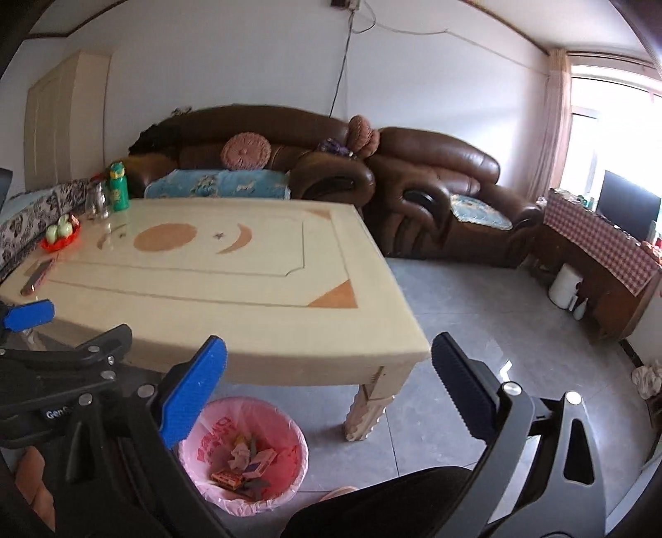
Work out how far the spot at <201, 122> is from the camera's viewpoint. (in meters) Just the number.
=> 1.58
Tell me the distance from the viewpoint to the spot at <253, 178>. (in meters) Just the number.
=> 1.40
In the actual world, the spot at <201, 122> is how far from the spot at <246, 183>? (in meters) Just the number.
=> 0.88
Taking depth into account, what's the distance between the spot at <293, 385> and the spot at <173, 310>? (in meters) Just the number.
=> 0.27
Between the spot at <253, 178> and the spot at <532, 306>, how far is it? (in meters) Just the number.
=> 2.07
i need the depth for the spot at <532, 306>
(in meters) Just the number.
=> 1.39
